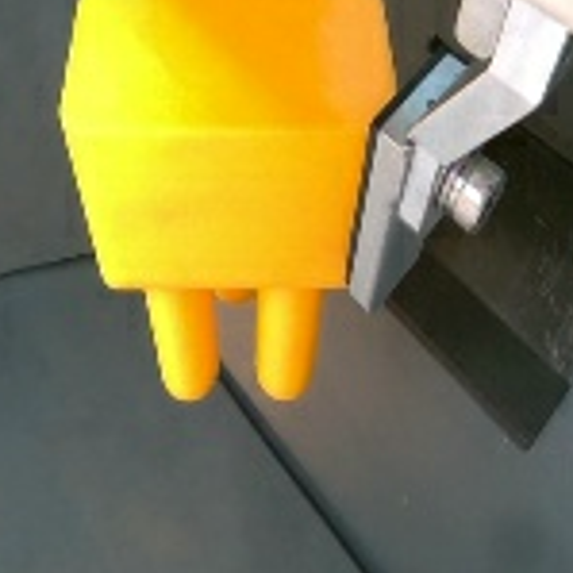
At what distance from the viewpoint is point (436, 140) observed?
99 mm

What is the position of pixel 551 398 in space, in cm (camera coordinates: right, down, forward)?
(13.9, 4.4, 32.6)

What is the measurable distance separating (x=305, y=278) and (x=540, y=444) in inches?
10.16

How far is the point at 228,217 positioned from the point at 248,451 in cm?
31.8

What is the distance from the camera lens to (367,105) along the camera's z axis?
0.360ft

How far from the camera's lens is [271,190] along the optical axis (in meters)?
0.12

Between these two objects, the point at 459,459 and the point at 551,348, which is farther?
the point at 459,459

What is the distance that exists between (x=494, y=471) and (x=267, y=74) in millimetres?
297

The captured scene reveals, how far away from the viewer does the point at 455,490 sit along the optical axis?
368mm

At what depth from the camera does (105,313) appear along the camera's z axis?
18.69 inches

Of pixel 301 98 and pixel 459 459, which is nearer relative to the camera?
pixel 301 98

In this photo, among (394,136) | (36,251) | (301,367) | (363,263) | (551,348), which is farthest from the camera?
(36,251)

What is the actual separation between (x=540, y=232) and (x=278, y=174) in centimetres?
26.4

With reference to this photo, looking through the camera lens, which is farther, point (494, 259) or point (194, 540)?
point (194, 540)

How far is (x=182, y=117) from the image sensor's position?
0.10 meters

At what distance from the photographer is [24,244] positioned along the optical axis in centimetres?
48.3

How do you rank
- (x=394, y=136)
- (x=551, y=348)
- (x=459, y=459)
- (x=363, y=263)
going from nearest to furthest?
(x=394, y=136)
(x=363, y=263)
(x=551, y=348)
(x=459, y=459)

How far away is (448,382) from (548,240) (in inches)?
3.31

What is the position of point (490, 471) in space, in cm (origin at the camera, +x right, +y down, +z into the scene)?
(11.7, 8.0, 35.8)

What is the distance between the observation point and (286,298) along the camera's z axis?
0.488ft

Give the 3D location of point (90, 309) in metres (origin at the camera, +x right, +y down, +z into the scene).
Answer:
(-0.159, 0.014, 0.477)

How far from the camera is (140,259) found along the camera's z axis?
12.8 cm

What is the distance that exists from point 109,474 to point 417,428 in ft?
0.69
